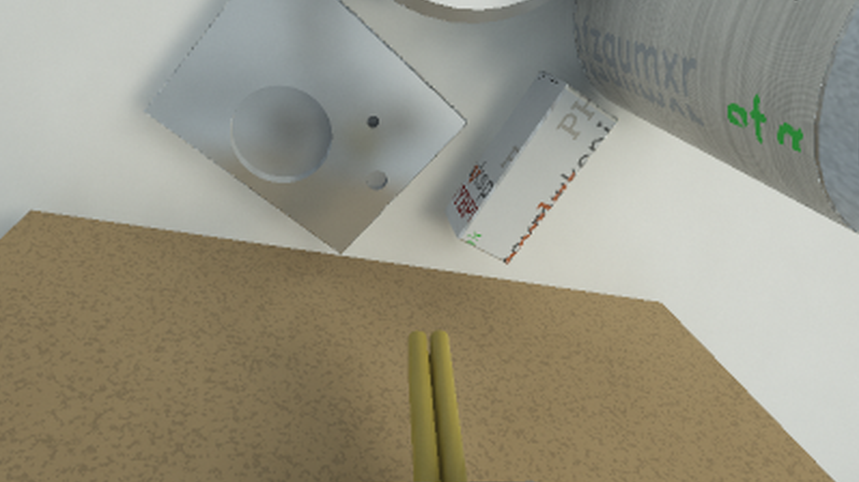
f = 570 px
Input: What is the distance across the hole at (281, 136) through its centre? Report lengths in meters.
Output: 0.03
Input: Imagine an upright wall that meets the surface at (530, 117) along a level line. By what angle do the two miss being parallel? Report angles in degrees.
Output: 1
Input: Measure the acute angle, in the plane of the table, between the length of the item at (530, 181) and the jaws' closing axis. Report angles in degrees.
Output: 58
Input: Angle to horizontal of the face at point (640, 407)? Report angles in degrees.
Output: 90
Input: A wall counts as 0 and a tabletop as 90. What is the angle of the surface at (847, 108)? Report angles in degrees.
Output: 45
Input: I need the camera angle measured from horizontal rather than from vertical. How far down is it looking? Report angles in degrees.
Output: 60
